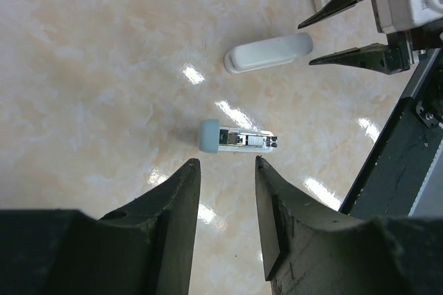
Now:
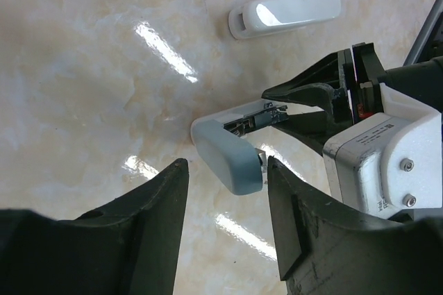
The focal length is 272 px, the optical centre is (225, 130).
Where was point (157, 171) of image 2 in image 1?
[170, 172]
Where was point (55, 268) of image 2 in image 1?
on the gripper
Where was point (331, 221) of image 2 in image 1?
on the gripper
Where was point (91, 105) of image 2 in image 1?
[123, 123]
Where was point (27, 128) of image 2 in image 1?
[83, 137]
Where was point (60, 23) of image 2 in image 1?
[106, 70]
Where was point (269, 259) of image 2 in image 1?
hidden
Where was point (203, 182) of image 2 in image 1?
[206, 184]
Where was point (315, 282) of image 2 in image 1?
on the gripper
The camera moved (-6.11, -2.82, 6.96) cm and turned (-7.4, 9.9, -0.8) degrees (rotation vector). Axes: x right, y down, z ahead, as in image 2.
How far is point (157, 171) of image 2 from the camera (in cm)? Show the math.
Same point in image 1: (170, 172)
Lens distortion: small
Without the rotation = (170, 172) rotated by (7.4, -9.9, 0.8) degrees = (119, 137)
Parallax in x = 119 - 157 = -38 px
Pixels from centre = 119 - 225 = -106 px
Depth = (focal length · move right - pixels from centre · move ahead) / parallax = (272 · (-6.11) - (-106) · 6.96) / (-38) = (-1661.92 - (-737.76)) / (-38) = -924.16 / (-38) = 24.3 cm
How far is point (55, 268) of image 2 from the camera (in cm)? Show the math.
Same point in image 1: it moves with the camera, so can't triangulate
Estimated depth ≈ 4.4 cm
